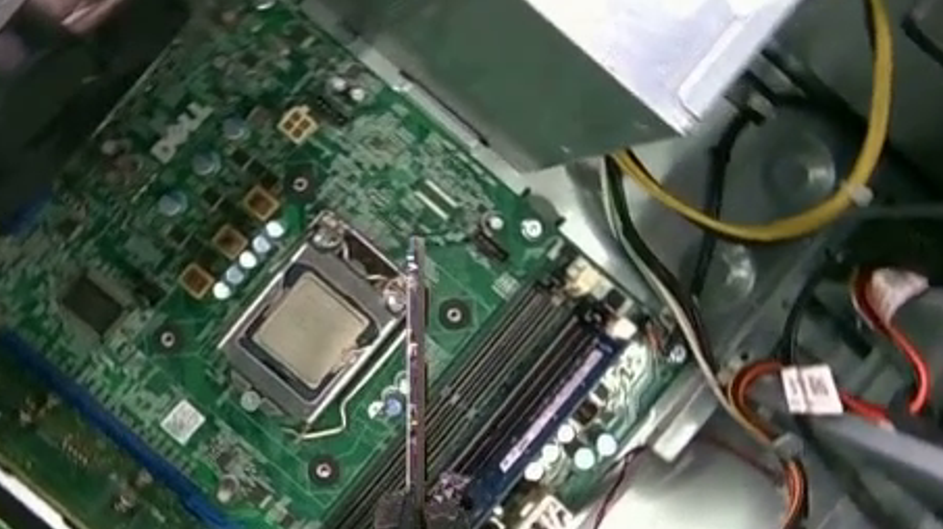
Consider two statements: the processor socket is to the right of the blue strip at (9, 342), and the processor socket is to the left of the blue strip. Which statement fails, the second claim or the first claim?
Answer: the second claim
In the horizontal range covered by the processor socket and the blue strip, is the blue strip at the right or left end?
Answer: left
